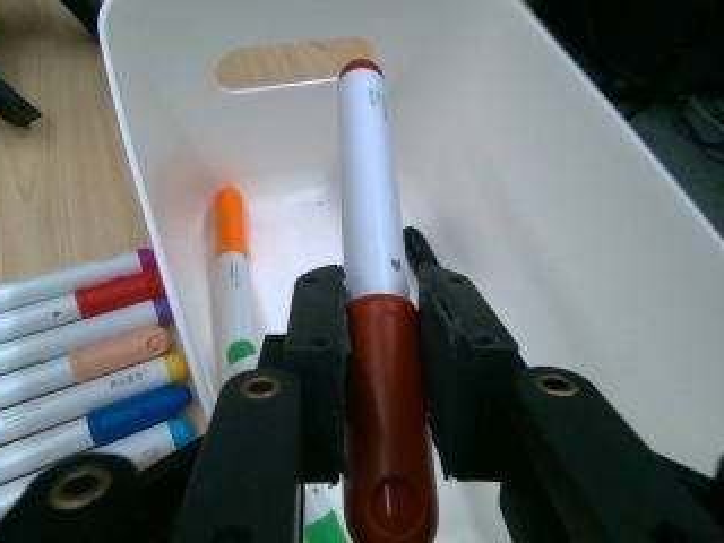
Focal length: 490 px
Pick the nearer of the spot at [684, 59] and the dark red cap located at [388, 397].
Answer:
The dark red cap located at [388, 397]
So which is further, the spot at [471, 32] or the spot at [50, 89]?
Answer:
The spot at [50, 89]
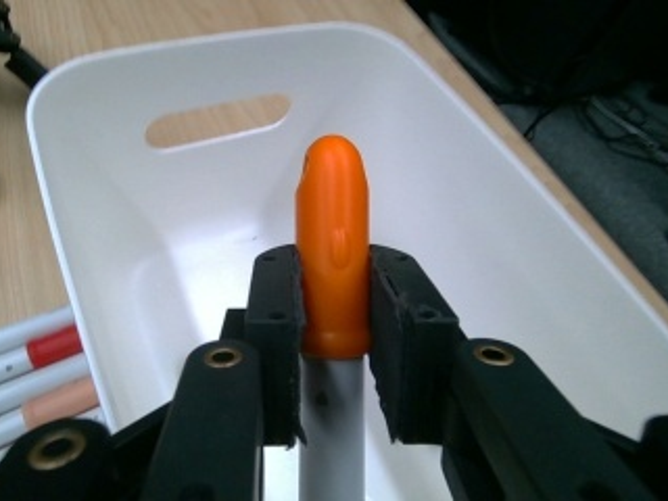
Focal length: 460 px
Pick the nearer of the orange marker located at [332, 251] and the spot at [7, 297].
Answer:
The orange marker located at [332, 251]
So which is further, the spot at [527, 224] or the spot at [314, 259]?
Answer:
The spot at [527, 224]
